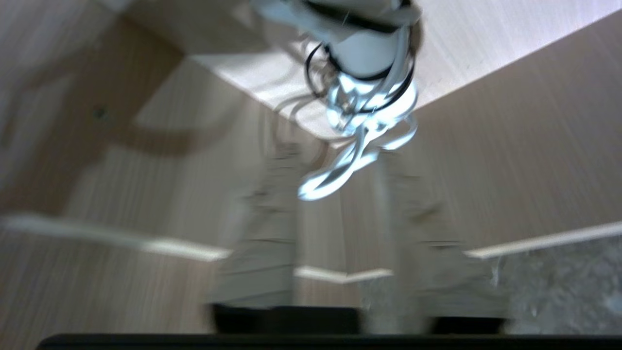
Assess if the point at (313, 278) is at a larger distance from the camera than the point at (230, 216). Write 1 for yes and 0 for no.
1
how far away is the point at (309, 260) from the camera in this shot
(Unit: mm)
Around 217 mm.
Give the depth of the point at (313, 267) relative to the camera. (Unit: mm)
I'd estimate 217 mm.
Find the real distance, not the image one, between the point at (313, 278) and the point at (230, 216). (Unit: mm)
I'd say 85 mm.
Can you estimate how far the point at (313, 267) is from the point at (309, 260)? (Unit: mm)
I get 6 mm.
